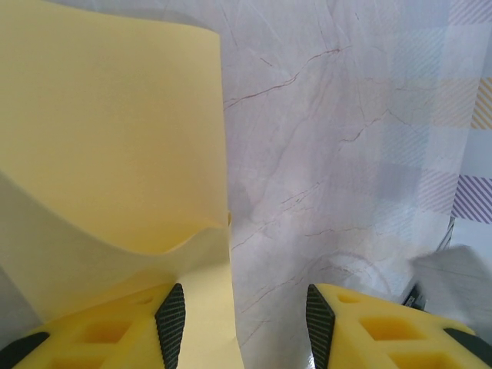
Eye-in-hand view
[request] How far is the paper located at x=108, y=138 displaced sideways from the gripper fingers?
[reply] The left-right offset of the paper located at x=108, y=138 with respect to the end effector is 3.2 centimetres left.
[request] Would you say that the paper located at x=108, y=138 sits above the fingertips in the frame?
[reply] Yes.
